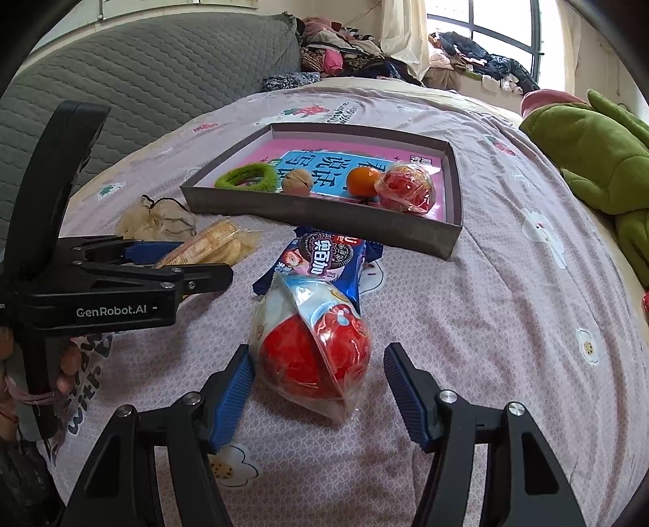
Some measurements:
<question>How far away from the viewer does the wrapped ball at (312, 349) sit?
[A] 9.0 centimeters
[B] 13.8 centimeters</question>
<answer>A</answer>
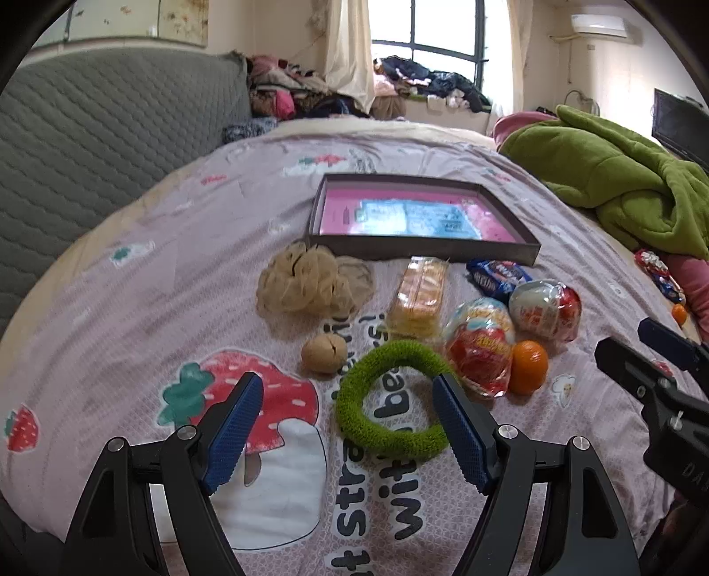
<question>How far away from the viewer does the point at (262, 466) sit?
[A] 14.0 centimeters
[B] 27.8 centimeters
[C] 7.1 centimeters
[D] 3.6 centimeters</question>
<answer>A</answer>
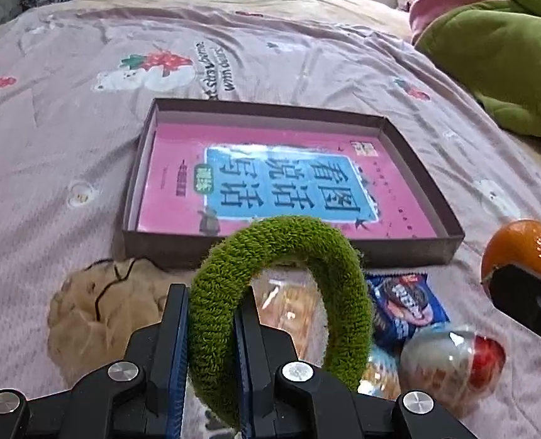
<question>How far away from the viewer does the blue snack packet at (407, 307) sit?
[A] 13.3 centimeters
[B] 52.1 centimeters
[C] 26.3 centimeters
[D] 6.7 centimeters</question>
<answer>C</answer>
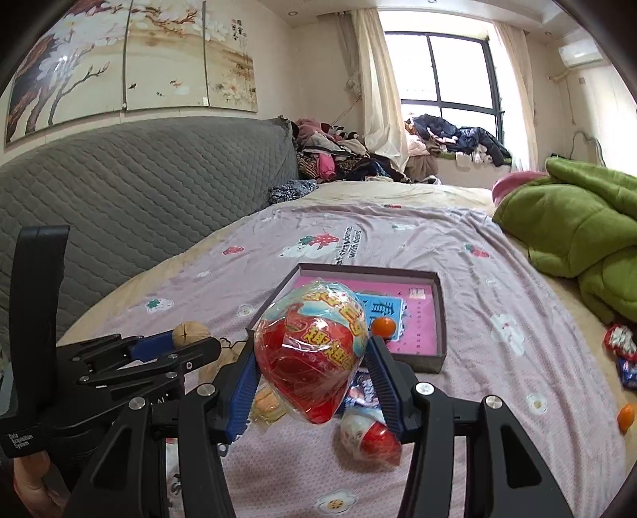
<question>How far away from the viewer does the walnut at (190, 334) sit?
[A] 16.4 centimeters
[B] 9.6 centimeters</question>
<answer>A</answer>
